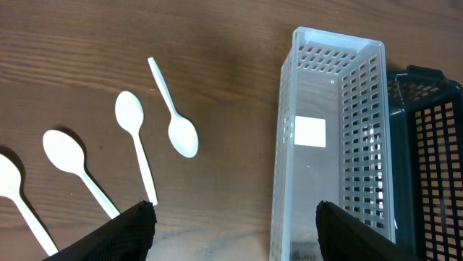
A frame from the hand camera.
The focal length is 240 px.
In the direction the gripper is pointing, how far off is the white spoon at (10, 175)?
16.8 cm
I want to know how far the basket at (425, 95) is from the camera.
34.7 cm
With respect to the gripper, is the white spoon at (10, 175) located on the left or on the right?
Left
what sideways move puts the gripper in line with the basket at (425, 95)?
Right: 28.6 cm
